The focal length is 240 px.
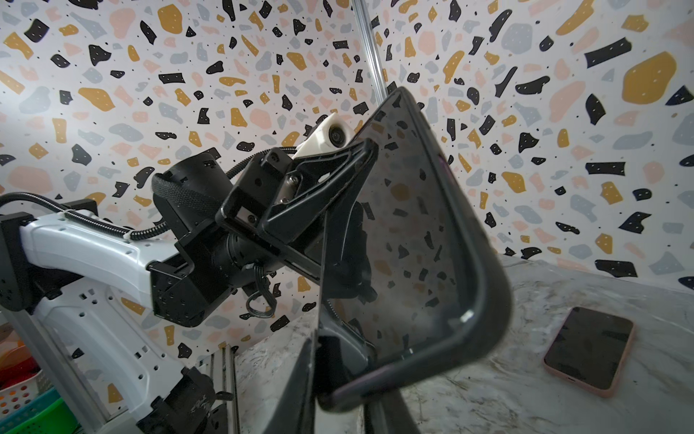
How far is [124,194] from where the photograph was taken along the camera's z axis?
1.926 feet

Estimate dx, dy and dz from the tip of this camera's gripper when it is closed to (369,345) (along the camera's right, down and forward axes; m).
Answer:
(0.010, -0.012, -0.018)

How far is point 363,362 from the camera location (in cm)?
7.5

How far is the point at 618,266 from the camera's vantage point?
48.6 cm

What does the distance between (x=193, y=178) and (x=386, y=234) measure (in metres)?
0.20

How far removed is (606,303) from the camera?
1.404ft

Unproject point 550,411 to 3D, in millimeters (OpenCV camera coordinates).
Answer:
(271, 239, 316)

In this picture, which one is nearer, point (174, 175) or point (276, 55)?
point (174, 175)

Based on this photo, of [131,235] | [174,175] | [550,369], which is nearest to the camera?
[174,175]

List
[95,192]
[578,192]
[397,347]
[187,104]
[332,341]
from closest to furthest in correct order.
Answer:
[397,347], [332,341], [578,192], [95,192], [187,104]

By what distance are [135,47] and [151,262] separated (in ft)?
2.02

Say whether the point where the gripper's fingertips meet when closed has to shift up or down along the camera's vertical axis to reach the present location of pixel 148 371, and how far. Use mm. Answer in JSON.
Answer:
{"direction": "down", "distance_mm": 154}

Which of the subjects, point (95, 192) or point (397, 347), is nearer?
point (397, 347)

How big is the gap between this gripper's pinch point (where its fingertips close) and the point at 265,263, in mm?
121

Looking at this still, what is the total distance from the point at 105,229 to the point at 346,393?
0.36 metres

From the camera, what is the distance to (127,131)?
1.920 ft

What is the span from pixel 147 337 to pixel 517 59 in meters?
0.82

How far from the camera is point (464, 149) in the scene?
2.240ft

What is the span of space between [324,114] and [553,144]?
60.2cm

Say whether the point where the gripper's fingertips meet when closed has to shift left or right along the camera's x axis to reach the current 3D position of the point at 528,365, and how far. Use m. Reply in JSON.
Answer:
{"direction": "right", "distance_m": 0.290}

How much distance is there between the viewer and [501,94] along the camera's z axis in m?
0.56

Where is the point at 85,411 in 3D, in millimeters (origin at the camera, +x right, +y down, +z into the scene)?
(-570, 409, 541)

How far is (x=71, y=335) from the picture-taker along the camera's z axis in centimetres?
32.0

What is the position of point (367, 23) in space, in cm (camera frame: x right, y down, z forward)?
(8.5, -59.8, 81.5)

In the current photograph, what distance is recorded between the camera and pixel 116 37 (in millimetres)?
572

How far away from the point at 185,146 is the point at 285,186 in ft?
1.99

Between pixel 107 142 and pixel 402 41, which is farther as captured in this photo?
pixel 402 41
